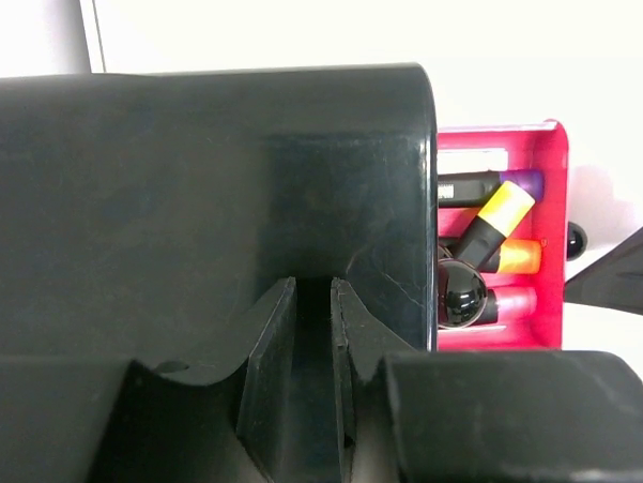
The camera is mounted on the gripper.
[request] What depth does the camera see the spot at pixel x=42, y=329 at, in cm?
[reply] about 16 cm
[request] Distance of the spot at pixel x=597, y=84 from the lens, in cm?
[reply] about 31 cm
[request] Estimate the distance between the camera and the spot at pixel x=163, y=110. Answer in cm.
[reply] about 15 cm
